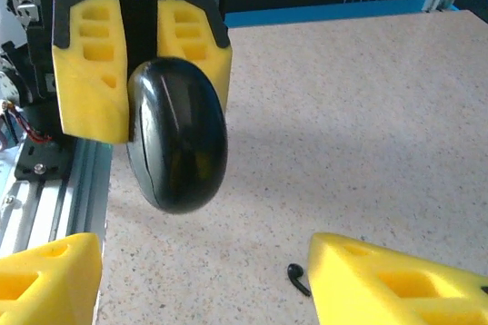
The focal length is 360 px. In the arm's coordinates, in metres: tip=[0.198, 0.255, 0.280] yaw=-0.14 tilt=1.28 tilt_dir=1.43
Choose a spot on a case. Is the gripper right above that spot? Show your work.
Case: pixel (177, 138)
Going straight down, the gripper lands: below the image
Error right in the image: about -0.006 m
Error up in the image: about 0.020 m
Image right, in the arm's axes = (cos(yaw), sin(yaw)) = (cos(-0.14), sin(-0.14)) = (0.990, -0.140)
Image up, in the arm's axes = (-sin(yaw), cos(yaw)) = (0.140, 0.990)
Move = error right * image right + error up * image up = -0.006 * (0.990, -0.140) + 0.020 * (0.140, 0.990) = (-0.003, 0.021) m
Goal = tip + move = (0.198, 0.255) + (-0.003, 0.021) = (0.195, 0.276) m
Distance to move = sqrt((-0.003)^2 + 0.021^2) = 0.021 m
Lined up (within 0.02 m)? 0.021 >= 0.02, so no
